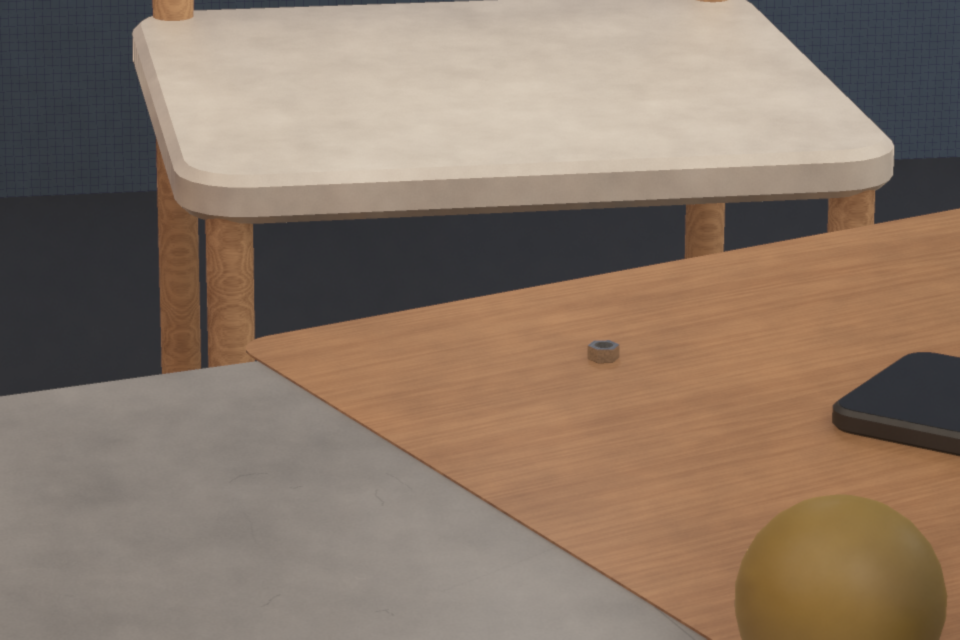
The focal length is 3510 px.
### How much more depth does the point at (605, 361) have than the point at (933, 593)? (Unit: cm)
28

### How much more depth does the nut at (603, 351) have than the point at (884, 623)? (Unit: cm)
29

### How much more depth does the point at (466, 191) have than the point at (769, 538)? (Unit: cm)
114

